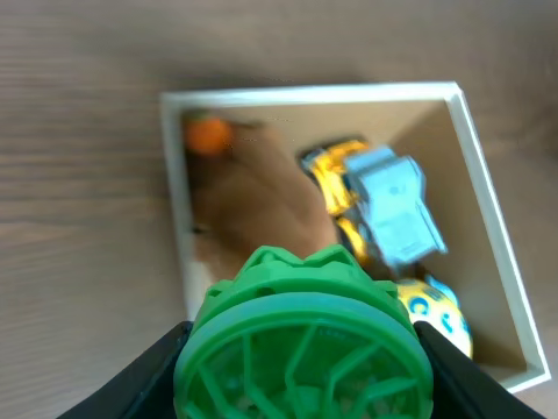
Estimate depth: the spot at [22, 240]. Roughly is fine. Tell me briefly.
It's roughly 0.25 metres from the lens.
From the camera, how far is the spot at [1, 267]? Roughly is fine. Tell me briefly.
It's 0.24 metres away.
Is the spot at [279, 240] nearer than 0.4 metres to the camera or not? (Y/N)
Y
